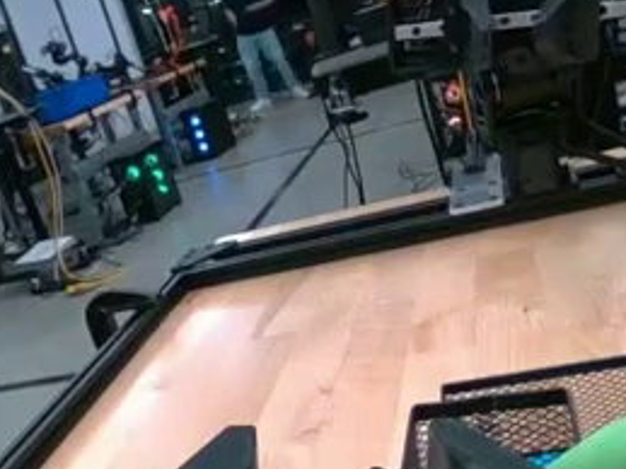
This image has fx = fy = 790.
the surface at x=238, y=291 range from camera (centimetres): 76.3
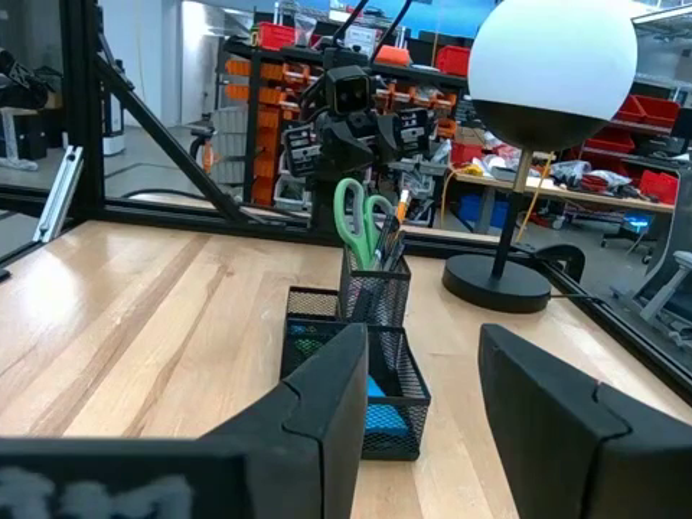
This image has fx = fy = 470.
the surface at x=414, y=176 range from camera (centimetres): 228.3
